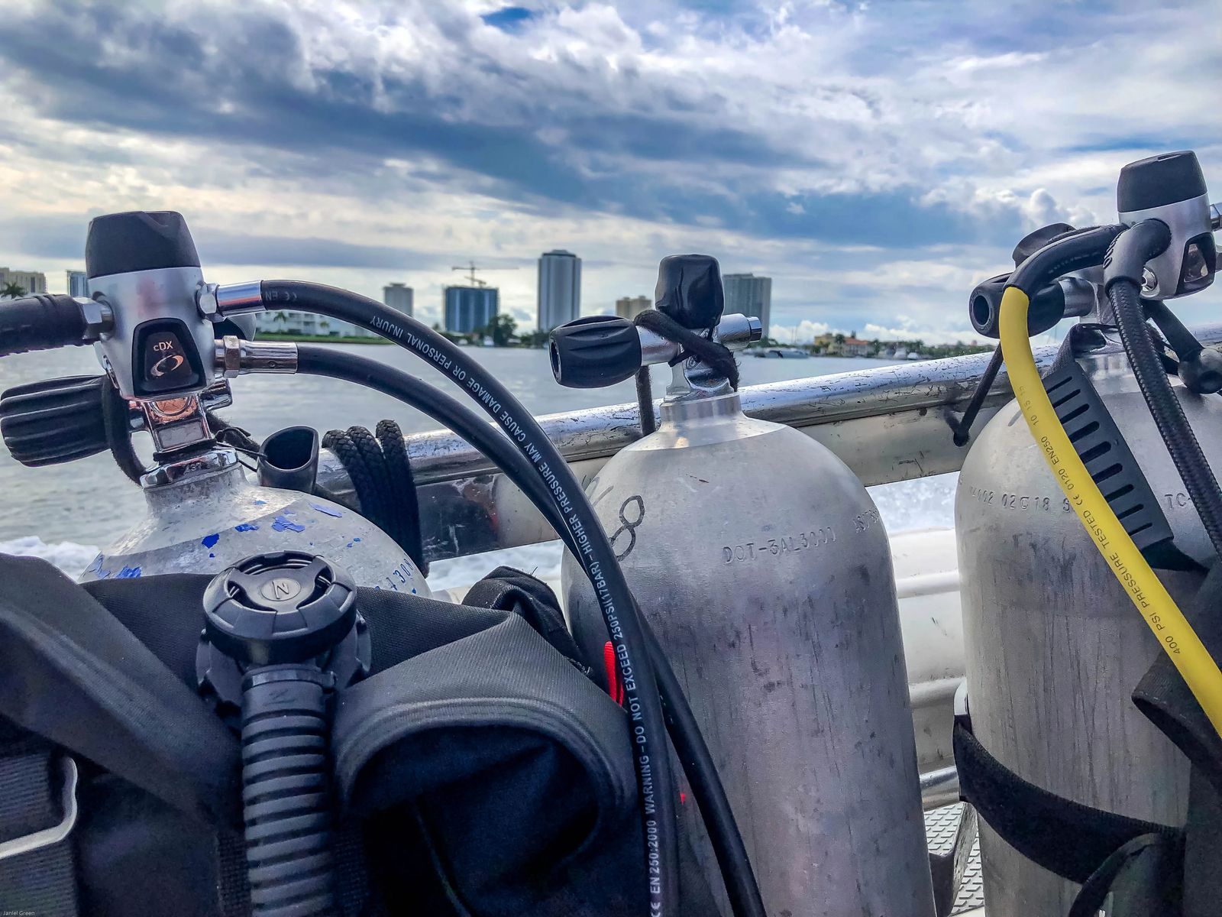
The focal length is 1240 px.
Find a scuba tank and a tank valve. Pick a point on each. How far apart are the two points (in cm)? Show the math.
Scuba tank: at (247, 527), depth ≈ 65.4 cm
Tank valve: at (627, 348), depth ≈ 71.2 cm
Difference across the image ≈ 22.4 cm
Depth difference = 71.2 - 65.4 = 5.8 cm
Straight-line distance = √(difference across the image² + depth difference²) = √(22.4² + 5.8²) = 23.1 cm
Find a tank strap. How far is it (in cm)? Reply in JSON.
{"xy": [1042, 814], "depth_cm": 69.6}
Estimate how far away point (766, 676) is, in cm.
66.8
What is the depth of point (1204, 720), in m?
0.585
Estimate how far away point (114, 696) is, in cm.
50.9
